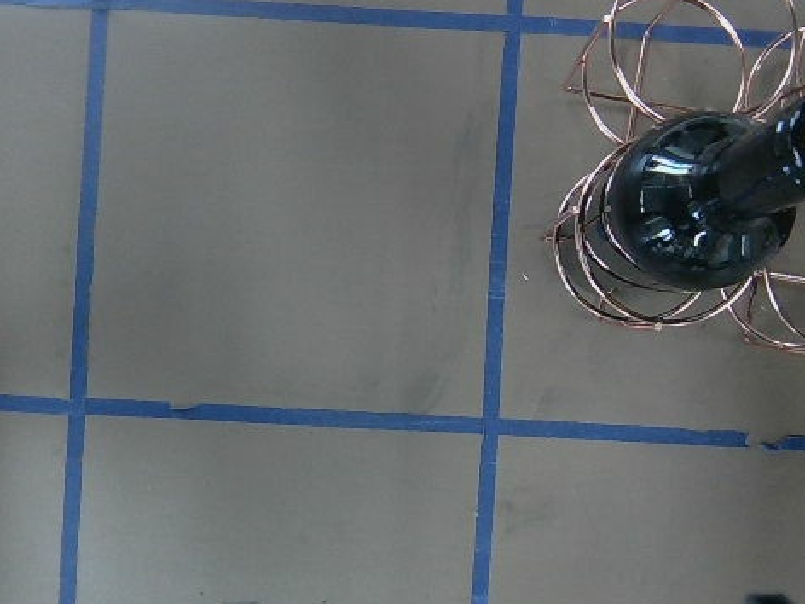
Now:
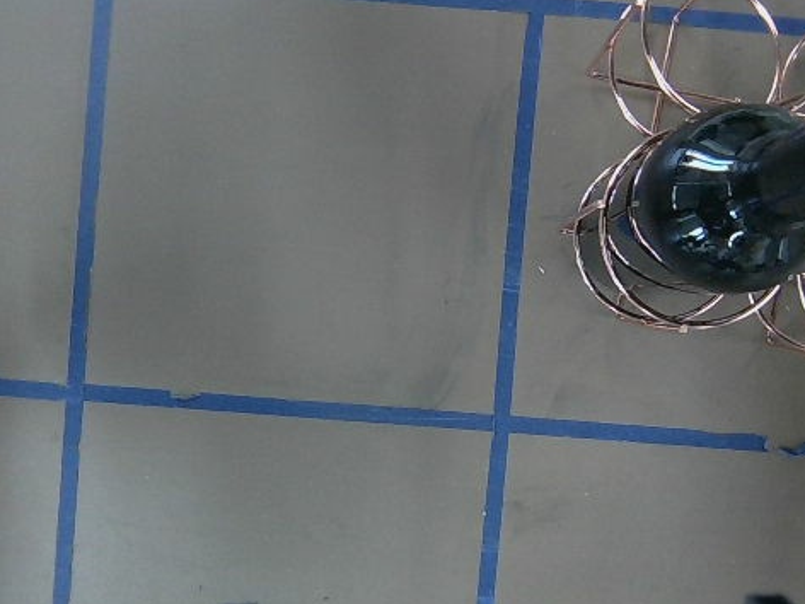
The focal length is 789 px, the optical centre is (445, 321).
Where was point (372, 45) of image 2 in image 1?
[357, 65]
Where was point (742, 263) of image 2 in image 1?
[708, 261]
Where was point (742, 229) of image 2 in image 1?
[705, 229]
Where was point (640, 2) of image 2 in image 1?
[607, 19]
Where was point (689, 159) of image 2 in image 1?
[655, 164]
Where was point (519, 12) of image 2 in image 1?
[497, 31]
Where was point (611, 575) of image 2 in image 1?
[601, 572]
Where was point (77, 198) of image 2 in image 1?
[76, 219]
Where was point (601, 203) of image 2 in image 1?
[575, 210]
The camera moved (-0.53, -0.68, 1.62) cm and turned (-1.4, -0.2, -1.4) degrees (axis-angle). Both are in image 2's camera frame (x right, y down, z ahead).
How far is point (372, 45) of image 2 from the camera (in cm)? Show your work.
Same point in image 1: (357, 65)
Lens distortion: small
With the camera's turn undone = (357, 65) rotated by (1.4, 0.2, 1.4) degrees = (366, 42)
Disparity in x = 366 - 372 = -6 px, too small to triangulate
Depth by eye ~ 44.6 cm
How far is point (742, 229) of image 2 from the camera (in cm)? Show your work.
Same point in image 1: (705, 229)
Lens distortion: small
With the camera's turn undone = (705, 229) rotated by (1.4, 0.2, 1.4) degrees = (711, 216)
Disparity in x = 711 - 742 = -31 px
Pixels from centre = 711 - 445 = 266 px
Depth = (focal length * move right - pixels from centre * move ahead) / disparity = (789 * (-0.53) - 266 * 1.62) / (-31) = (-418.17 - 430.92) / (-31) = -849.09 / (-31) = 27.4 cm
